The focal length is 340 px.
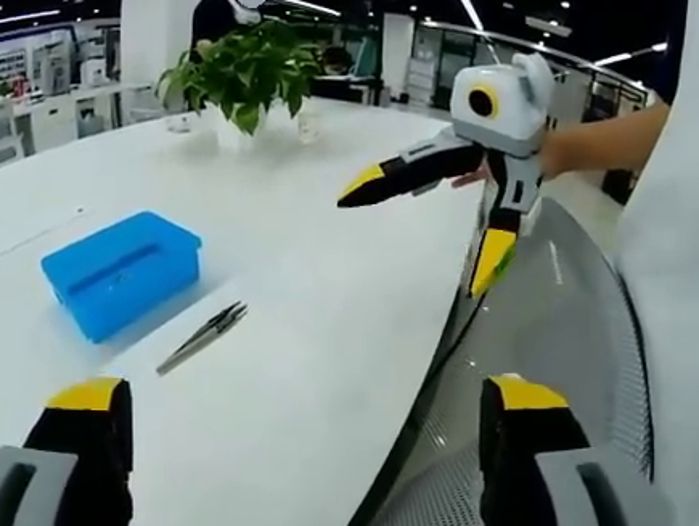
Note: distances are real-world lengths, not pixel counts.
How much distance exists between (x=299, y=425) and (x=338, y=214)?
1.237 feet

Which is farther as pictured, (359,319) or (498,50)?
(498,50)

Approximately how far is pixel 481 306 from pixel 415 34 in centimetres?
567.5

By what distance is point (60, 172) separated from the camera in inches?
22.78

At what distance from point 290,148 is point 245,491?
0.81 m

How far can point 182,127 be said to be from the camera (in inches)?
36.00

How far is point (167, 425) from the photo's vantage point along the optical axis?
0.709 ft

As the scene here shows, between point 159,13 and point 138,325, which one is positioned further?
point 159,13

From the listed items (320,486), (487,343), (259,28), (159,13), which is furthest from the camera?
(159,13)

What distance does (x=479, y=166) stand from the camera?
27.3cm

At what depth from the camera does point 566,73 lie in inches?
163.64

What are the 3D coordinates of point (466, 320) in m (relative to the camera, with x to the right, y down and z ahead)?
(0.139, 0.069, 0.379)

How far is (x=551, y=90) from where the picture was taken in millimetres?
200

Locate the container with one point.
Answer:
(121, 271)

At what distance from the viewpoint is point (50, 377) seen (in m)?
0.21

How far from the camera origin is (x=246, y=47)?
0.65m

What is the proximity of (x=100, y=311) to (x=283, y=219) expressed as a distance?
1.044ft

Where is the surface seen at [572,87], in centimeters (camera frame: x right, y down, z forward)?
(389.7, -274.5, 421.3)
